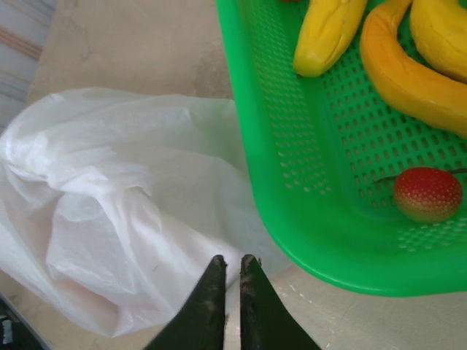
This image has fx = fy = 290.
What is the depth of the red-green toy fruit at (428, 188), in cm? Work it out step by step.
Actual span ≈ 3.5 cm
Opposite edges: (428, 168), (428, 222)
Span in pixels = 222 − 168 = 54 px
Distance = focal length × actual span ÷ span in pixels = 290 × 3.5 ÷ 54 = 18.8 cm
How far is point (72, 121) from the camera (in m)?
0.188
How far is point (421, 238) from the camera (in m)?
0.164
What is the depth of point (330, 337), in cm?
22.3
